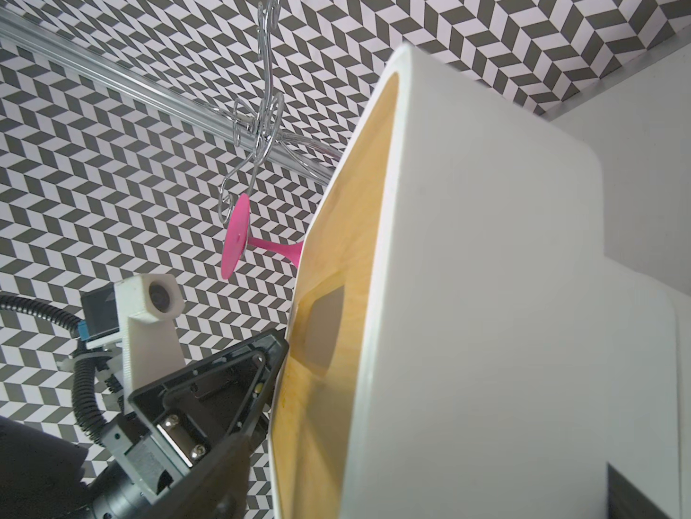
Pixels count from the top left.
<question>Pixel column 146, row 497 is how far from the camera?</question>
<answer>Pixel column 146, row 497 sits about 0.188 metres away.</answer>
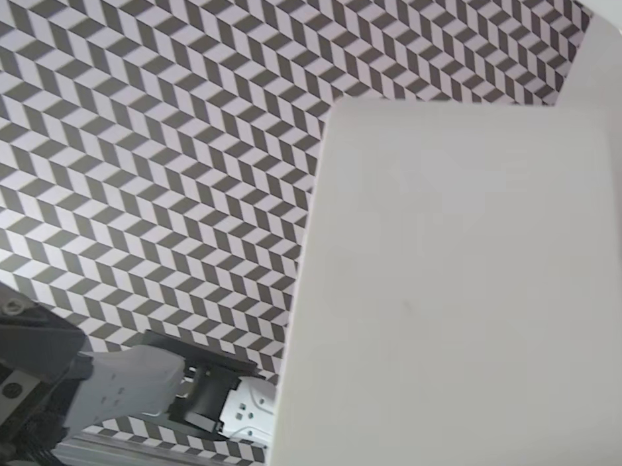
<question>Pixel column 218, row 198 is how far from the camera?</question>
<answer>Pixel column 218, row 198 sits about 0.658 metres away.</answer>
